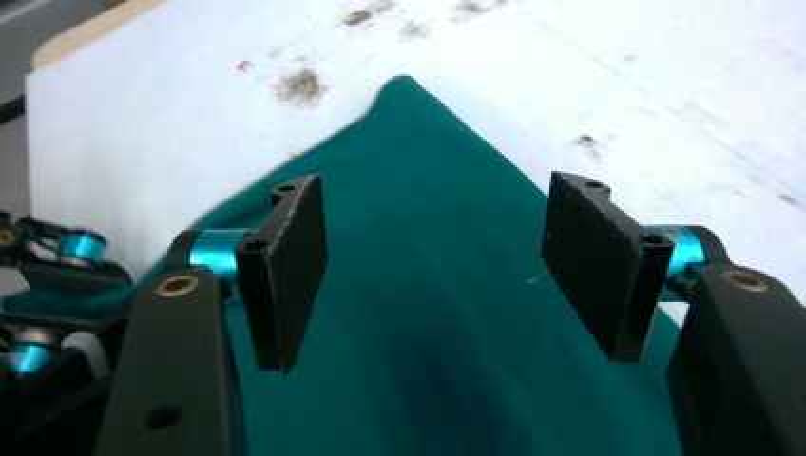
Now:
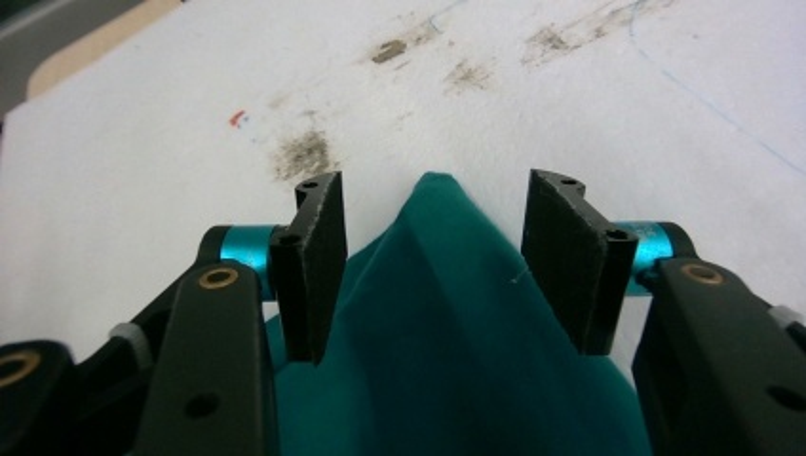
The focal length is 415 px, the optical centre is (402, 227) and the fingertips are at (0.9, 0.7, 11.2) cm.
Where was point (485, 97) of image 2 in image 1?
[429, 42]
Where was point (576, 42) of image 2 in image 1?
[487, 7]
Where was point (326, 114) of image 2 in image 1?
[314, 58]
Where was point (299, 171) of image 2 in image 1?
[296, 94]
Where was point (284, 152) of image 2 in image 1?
[283, 84]
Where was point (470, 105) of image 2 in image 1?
[418, 47]
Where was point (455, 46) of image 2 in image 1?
[405, 12]
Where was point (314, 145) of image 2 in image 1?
[306, 77]
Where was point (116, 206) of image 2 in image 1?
[147, 128]
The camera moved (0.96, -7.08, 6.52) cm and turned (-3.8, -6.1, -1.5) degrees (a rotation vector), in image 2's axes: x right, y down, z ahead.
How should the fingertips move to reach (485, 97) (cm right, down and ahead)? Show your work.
Match in image 1: (429, 42)
Lens distortion: small
Corrected for the turn = (429, 42) rotated by (3.8, 6.1, 1.5) degrees = (481, 7)
Parallax in y = 7 − 97 = -90 px
Pixels from centre = 7 − 227 = -220 px
Depth = (focal length × move down − pixels from centre × move ahead) / parallax = (415 × (-7.08) − (-220) × 6.52) / (-90) = (-2938.2 − (-1434.4)) / (-90) = -1503.8 / (-90) = 16.7 cm
Right of the camera = (x − centre x) × depth / focal length = (485 − 402) × 16.7 / 415 = 3.3 cm
Down from the camera = (y − centre y) × depth / focal length = (97 − 227) × 16.7 / 415 = -5.2 cm
Offset = (right, down, depth) − fingertips = (3.3, -5.2, 16.7) − (0.9, 0.7, 11.2) = (2.4, -5.9, 5.5) cm
Is that point where the fingertips would close? no
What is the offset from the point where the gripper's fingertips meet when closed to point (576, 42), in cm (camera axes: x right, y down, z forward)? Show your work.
Match in image 1: (487, 7)
Lens distortion: small
Corrected for the turn = (487, 7) rotated by (3.8, 6.1, 1.5) degrees = (545, -34)
Parallax in y = -34 − 42 = -76 px
Pixels from centre = -34 − 227 = -261 px
Depth = (focal length × move down − pixels from centre × move ahead) / parallax = (415 × (-7.08) − (-261) × 6.52) / (-76) = (-2938.2 − (-1701.72)) / (-76) = -1236.48 / (-76) = 16.3 cm
Right of the camera = (x − centre x) × depth / focal length = (576 − 402) × 16.3 / 415 = 6.8 cm
Down from the camera = (y − centre y) × depth / focal length = (42 − 227) × 16.3 / 415 = -7.3 cm
Offset = (right, down, depth) − fingertips = (6.8, -7.3, 16.3) − (0.9, 0.7, 11.2) = (5.9, -8.0, 5.1) cm
Is that point where the fingertips would close? no
